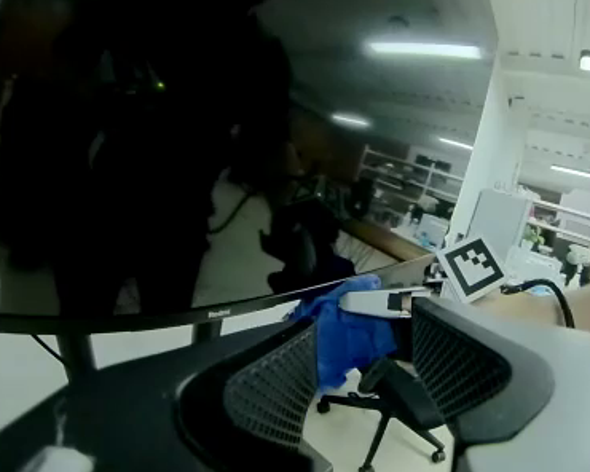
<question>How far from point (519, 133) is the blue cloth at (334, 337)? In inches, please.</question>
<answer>Roughly 139.0 inches.</answer>
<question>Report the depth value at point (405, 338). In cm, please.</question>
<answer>I'd say 26.7 centimeters.</answer>
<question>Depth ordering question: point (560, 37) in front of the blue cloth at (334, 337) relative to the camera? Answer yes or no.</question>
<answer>No</answer>
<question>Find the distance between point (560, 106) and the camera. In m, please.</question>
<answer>Around 1.479 meters.</answer>
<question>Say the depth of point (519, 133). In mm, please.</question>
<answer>Somewhere near 1996 millimeters.</answer>
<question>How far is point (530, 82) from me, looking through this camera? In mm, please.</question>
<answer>The depth is 1459 millimeters.</answer>
